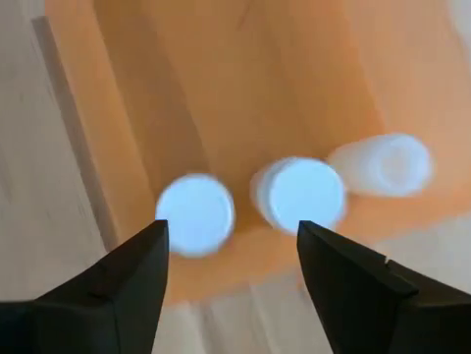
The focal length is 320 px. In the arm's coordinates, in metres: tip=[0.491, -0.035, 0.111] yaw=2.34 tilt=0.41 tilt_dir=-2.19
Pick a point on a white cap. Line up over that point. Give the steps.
White cap: at (194, 205)
Going straight down, the gripper lands at: (235, 223)
Gap right in the picture: about -0.018 m
Gap up in the picture: about 0.009 m
Picture right, in the arm's axes = (cos(yaw), sin(yaw)) = (cos(2.34), sin(2.34)) = (-0.696, 0.718)
Picture up, in the arm's axes = (-sin(yaw), cos(yaw)) = (-0.718, -0.696)
Move = gap right * picture right + gap up * picture up = -0.018 * (-0.696, 0.718) + 0.009 * (-0.718, -0.696) = (0.006, -0.019) m
Goal = tip + move = (0.491, -0.035) + (0.006, -0.019) = (0.497, -0.054) m
Length of the move = sqrt(0.006^2 + (-0.019)^2) = 0.01992 m
Lined up before moving (within 0.02 m)? 0.01992 < 0.02, so yes
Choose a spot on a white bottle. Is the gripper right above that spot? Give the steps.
White bottle: at (382, 163)
Going straight down, the gripper lands at: (235, 223)
Gap right in the picture: about 0.070 m
Gap up in the picture: about 0.028 m
Picture right, in the arm's axes = (cos(yaw), sin(yaw)) = (cos(2.34), sin(2.34)) = (-0.696, 0.718)
Picture up, in the arm's axes = (-sin(yaw), cos(yaw)) = (-0.718, -0.696)
Move = gap right * picture right + gap up * picture up = 0.070 * (-0.696, 0.718) + 0.028 * (-0.718, -0.696) = (-0.069, 0.031) m
Goal = tip + move = (0.491, -0.035) + (-0.069, 0.031) = (0.422, -0.004) m
Length of the move = sqrt((-0.069)^2 + 0.031^2) = 0.076 m
Lined up (within 0.02 m)? 0.076 >= 0.02, so no
